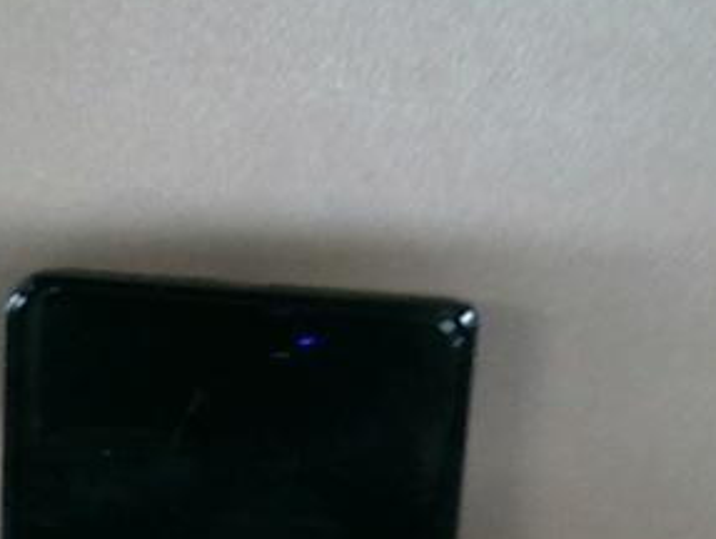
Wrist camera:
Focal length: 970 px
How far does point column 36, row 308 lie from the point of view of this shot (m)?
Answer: 0.137 m.
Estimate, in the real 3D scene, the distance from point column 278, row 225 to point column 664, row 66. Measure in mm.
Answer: 62 mm.
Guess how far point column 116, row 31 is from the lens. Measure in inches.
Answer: 5.7 in.
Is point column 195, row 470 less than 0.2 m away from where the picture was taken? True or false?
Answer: True.
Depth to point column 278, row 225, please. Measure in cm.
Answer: 14.9 cm.
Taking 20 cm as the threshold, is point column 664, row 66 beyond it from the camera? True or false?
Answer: False.
